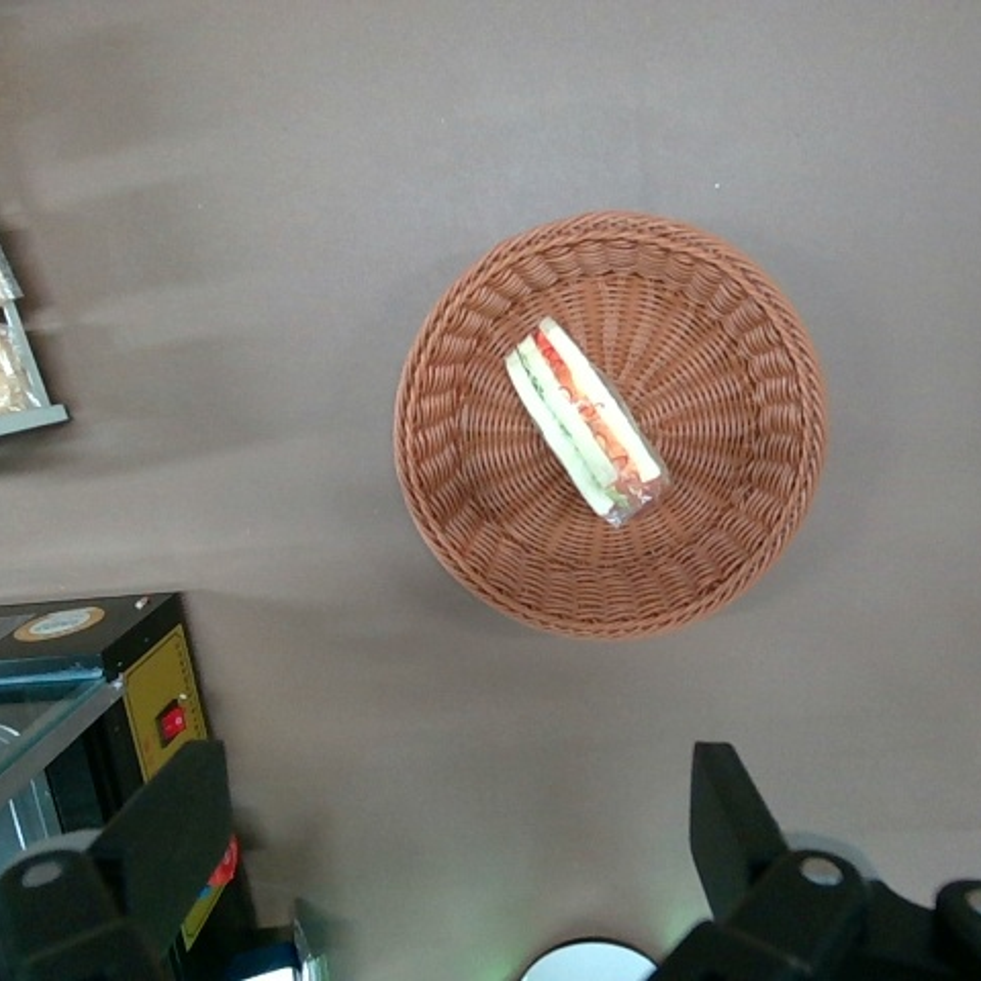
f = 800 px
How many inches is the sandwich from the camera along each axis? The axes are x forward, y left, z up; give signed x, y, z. 19.8, -1.4, 2.0
